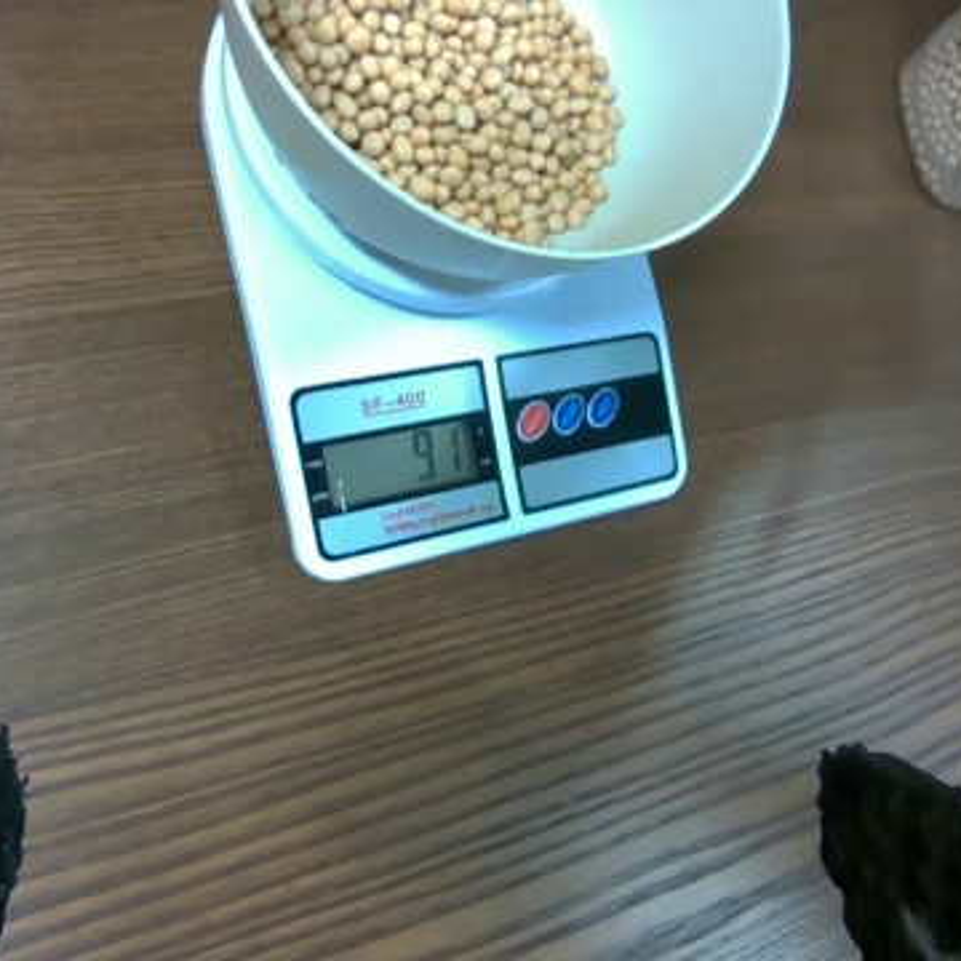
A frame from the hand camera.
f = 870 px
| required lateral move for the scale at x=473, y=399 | right |
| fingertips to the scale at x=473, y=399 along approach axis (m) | 0.205 |
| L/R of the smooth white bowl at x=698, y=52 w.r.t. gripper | right |
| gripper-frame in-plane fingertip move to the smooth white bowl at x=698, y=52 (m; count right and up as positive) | [0.082, 0.075] |
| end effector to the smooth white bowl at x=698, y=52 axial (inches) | 9.4 |
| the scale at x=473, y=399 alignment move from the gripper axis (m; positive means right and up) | [0.010, -0.032] |
